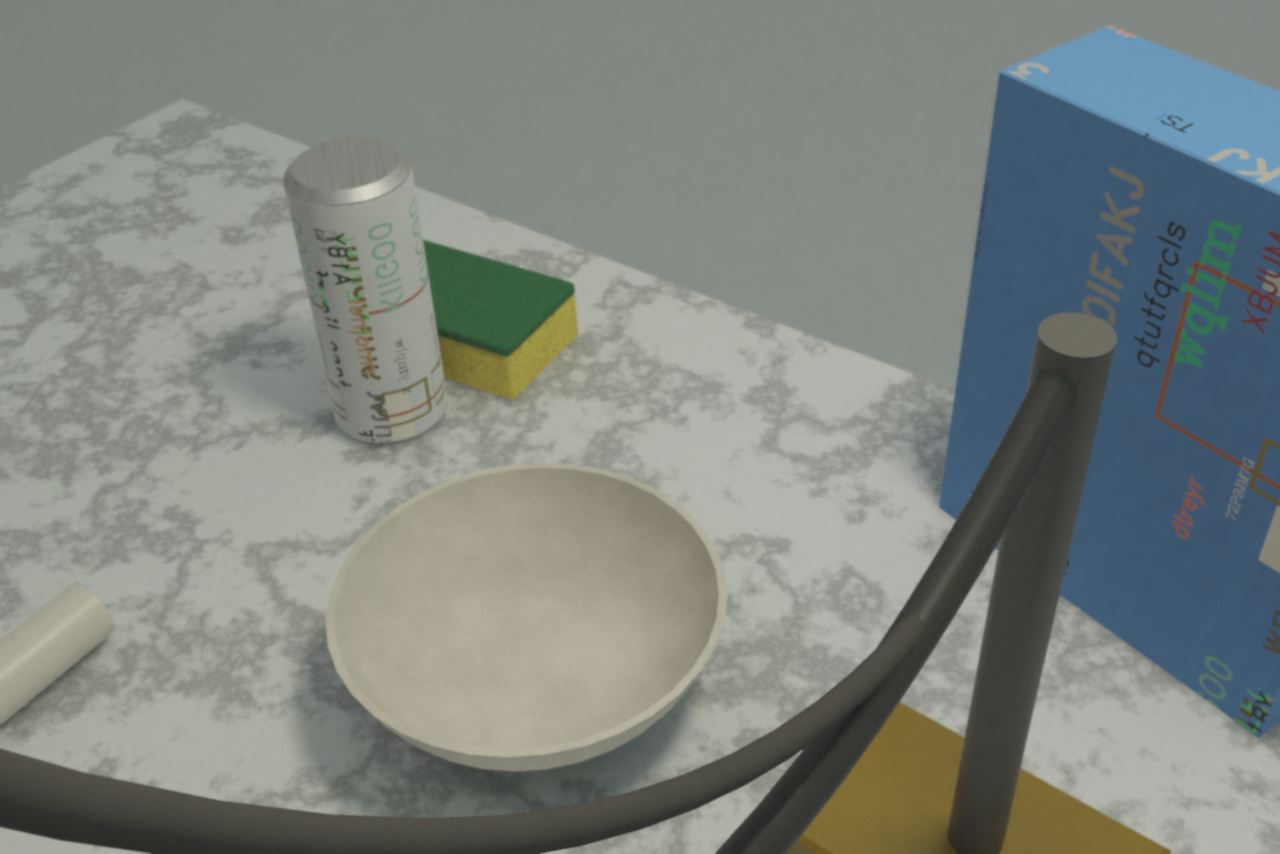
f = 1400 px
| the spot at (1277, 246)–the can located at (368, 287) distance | 350 mm |
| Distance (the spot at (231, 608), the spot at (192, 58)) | 2146 mm |
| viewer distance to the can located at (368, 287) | 590 mm |
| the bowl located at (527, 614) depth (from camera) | 558 mm |
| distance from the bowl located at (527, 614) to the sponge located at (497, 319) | 169 mm |
